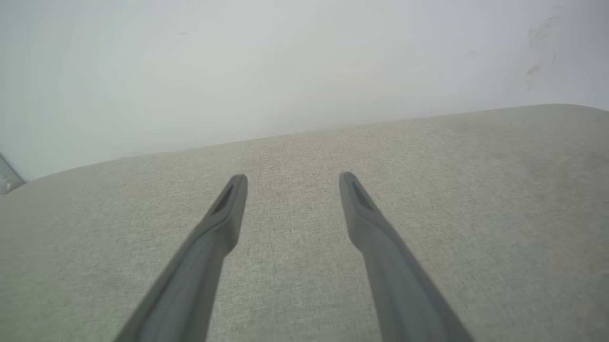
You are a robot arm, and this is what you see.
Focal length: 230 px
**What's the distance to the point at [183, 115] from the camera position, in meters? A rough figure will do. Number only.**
0.55

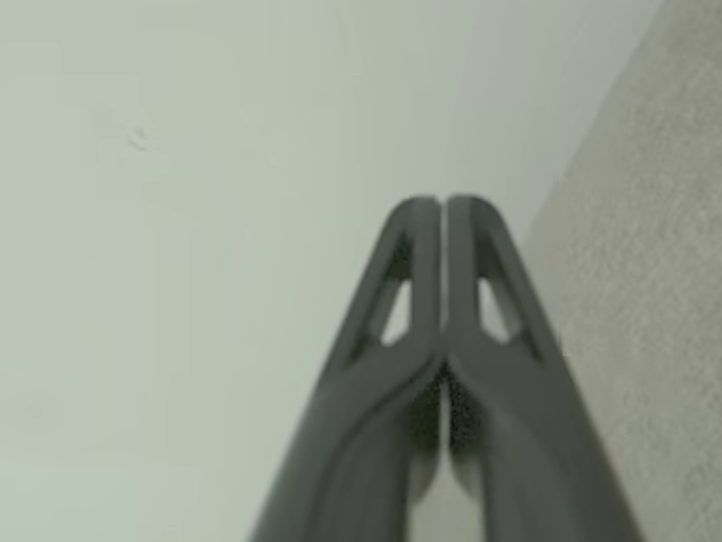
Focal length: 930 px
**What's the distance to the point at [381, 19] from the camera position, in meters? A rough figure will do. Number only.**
0.65

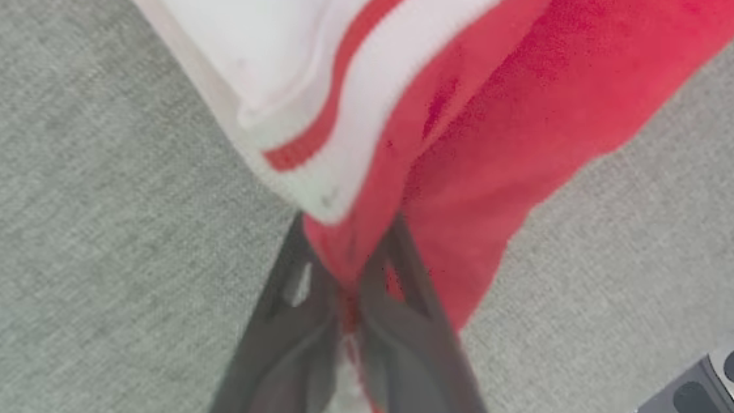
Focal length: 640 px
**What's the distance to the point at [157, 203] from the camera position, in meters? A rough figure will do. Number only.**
0.15

